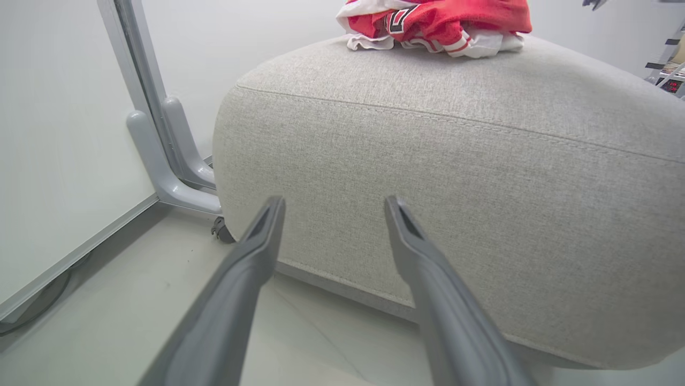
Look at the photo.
(1) Quick one: the spot at [177, 183] nearer the lens than the spot at [390, 101]? Yes or no?
Solution: no
(2) Let me know the depth of the clothing at [444, 19]. In cm, please.
Solution: The clothing at [444, 19] lies at roughly 24.9 centimeters from the camera.
(3) I'd like to know the distance between the clothing at [444, 19] and the spot at [467, 366]. In cm, please.
Solution: Measured point to point, the clothing at [444, 19] and the spot at [467, 366] are 29.0 centimeters apart.
(4) Give me the direct distance from the spot at [149, 292] to the spot at [338, 169]. In cm, please.
Solution: The distance separating the spot at [149, 292] and the spot at [338, 169] is roughly 41.9 centimeters.
(5) Is the spot at [323, 154] more than 10 centimeters from where the picture was taken? Yes or no?
Solution: yes
(6) depth from camera for the spot at [467, 366]
In cm, please.
Solution: The spot at [467, 366] appears at a camera distance of 4.9 centimeters.
